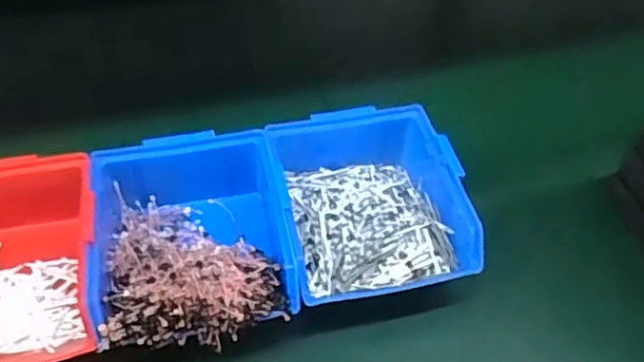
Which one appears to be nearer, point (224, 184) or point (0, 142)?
point (224, 184)

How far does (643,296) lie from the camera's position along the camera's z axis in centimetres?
45.9

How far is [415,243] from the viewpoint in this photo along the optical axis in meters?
0.442

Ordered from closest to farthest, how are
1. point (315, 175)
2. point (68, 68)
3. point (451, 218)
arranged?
point (451, 218)
point (315, 175)
point (68, 68)

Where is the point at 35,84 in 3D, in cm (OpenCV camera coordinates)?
(-56.9, -19.3, 126.4)

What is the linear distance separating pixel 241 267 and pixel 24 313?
144mm

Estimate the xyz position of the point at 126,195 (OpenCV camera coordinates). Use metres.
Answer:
(-0.141, 0.010, 0.457)

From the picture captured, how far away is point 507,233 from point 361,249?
0.434 ft

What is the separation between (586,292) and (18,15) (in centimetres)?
111.4

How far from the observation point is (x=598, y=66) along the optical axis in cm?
78.0

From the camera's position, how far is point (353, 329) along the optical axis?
433mm

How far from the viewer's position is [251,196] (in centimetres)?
48.7

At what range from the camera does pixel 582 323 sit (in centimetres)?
46.8

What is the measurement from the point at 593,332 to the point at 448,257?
12.9 cm

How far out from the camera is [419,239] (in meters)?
0.444

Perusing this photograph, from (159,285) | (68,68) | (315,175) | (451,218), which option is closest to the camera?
(159,285)

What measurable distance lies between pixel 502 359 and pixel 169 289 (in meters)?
0.247

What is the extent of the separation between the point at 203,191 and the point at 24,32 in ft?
3.019

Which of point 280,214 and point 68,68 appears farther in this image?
point 68,68

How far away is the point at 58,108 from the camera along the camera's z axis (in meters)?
1.300

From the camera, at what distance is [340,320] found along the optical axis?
431mm

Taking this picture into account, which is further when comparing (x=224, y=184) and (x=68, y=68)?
(x=68, y=68)

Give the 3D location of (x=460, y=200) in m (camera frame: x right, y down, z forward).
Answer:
(0.093, 0.013, 0.426)
